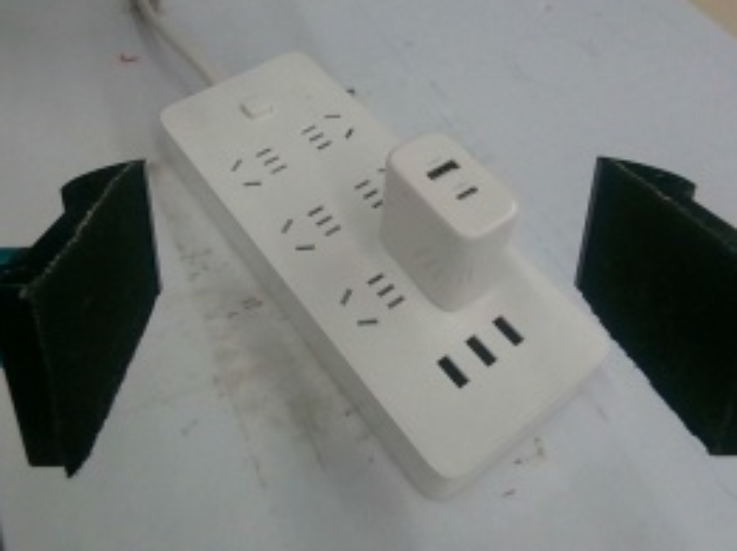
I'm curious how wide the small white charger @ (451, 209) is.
6 cm
